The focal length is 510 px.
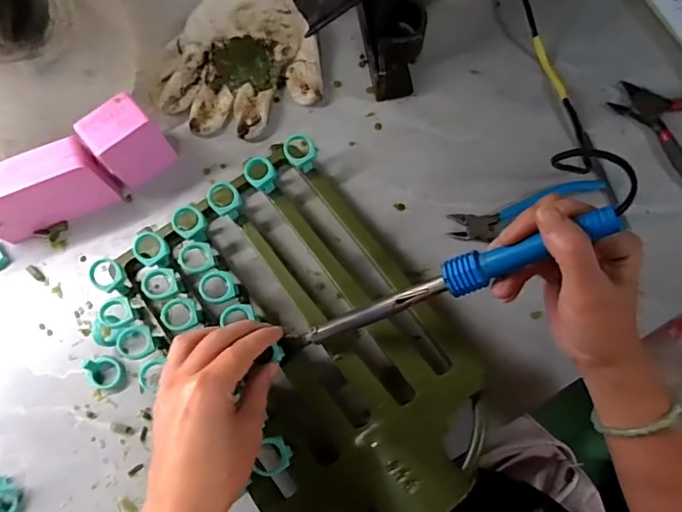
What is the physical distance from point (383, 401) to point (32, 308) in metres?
0.324

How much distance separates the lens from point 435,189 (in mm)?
481

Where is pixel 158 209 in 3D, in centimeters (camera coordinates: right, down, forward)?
(-17.0, -4.1, 49.4)

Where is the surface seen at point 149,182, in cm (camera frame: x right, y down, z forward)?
(-17.9, -6.7, 49.9)

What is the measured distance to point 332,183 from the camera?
18.94 inches

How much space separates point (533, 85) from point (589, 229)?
10.91 inches

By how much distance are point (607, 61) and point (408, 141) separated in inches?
8.72

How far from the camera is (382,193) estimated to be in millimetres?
485

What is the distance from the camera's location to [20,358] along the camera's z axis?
45.7 centimetres

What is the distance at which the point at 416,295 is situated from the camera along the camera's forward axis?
35.2cm

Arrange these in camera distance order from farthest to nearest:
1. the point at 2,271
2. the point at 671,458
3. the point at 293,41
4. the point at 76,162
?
the point at 293,41, the point at 2,271, the point at 76,162, the point at 671,458

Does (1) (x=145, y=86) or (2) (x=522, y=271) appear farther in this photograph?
(1) (x=145, y=86)

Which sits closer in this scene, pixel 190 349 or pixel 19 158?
pixel 190 349

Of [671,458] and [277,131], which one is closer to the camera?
[671,458]

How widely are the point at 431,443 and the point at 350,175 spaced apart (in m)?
0.255

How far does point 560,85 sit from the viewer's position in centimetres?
51.0

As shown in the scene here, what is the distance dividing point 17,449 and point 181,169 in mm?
281

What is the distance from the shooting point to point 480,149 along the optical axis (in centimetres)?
48.8

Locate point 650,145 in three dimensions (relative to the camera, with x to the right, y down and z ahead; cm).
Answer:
(30.8, -10.7, 49.6)

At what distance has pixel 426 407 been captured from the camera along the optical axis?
0.381 m

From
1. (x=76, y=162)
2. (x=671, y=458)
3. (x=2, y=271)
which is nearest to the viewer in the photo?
(x=671, y=458)

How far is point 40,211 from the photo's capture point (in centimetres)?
45.9

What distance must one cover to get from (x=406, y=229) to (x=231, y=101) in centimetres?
21.3
